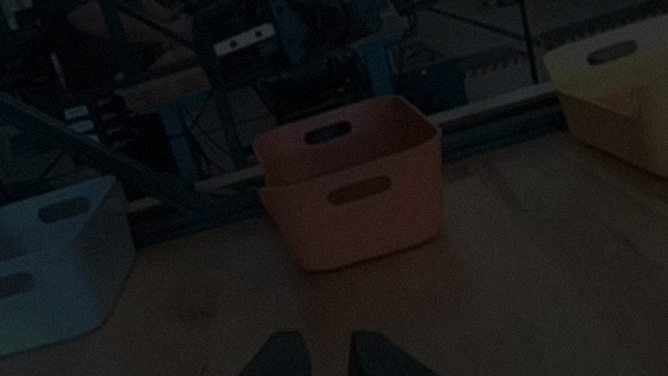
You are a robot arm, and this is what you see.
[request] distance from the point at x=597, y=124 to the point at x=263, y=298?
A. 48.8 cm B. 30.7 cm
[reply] B
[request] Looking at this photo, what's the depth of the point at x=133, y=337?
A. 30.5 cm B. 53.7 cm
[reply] B
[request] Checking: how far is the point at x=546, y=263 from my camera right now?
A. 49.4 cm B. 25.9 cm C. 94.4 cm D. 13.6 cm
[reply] A
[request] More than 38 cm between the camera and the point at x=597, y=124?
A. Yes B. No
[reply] A
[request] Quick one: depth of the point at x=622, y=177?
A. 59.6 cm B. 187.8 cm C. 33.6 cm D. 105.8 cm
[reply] A
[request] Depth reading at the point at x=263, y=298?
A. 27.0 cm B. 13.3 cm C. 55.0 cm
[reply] C
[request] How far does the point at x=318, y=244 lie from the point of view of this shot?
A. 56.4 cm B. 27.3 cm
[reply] A
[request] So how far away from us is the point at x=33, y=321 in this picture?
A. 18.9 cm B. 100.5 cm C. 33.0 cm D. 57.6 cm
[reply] D
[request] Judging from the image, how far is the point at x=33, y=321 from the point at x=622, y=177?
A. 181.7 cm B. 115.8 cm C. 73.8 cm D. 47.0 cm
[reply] D
